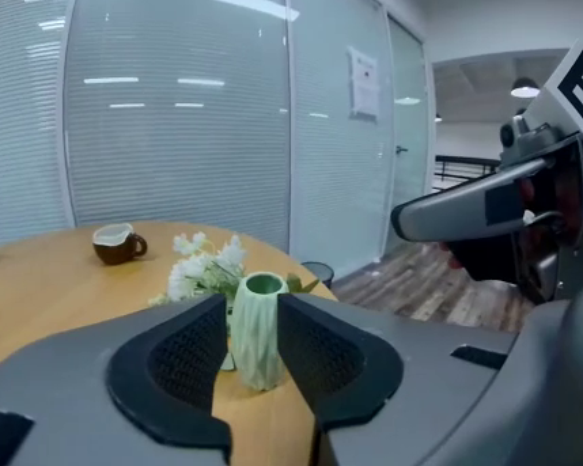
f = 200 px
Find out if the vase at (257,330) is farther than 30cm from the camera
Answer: no
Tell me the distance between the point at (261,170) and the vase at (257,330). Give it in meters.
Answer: About 0.926m.
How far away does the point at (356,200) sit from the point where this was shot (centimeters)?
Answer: It's 152.4cm away.
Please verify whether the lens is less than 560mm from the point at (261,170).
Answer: no
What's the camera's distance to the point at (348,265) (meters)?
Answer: 1.722m, roughly.
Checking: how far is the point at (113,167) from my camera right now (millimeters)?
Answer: That's 588mm.
